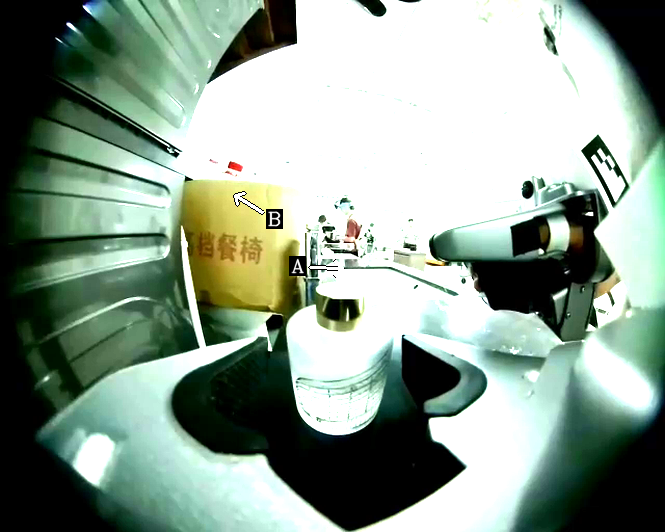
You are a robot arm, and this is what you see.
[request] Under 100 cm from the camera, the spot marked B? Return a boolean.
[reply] True
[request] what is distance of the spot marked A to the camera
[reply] About 71 cm
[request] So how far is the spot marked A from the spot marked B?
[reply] About 51 cm
